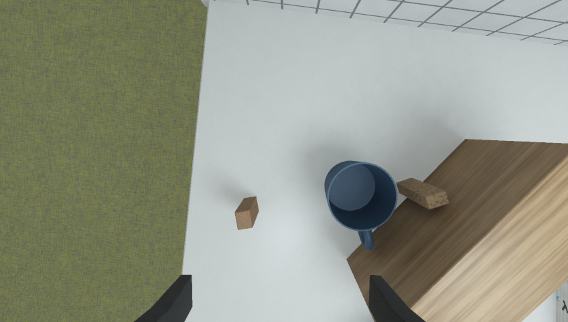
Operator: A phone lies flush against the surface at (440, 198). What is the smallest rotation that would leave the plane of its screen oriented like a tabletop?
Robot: 0 deg
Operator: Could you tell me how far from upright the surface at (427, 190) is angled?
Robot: 0 deg
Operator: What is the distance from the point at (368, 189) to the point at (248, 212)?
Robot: 0.159 m
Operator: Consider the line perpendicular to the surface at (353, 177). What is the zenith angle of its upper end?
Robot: 0 deg
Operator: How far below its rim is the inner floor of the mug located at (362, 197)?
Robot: 0.061 m
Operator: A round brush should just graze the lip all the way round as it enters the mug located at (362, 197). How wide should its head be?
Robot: 0.072 m
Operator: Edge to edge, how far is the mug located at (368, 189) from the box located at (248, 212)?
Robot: 0.085 m
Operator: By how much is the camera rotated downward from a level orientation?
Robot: 84 deg
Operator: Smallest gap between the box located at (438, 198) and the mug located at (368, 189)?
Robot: 0.022 m
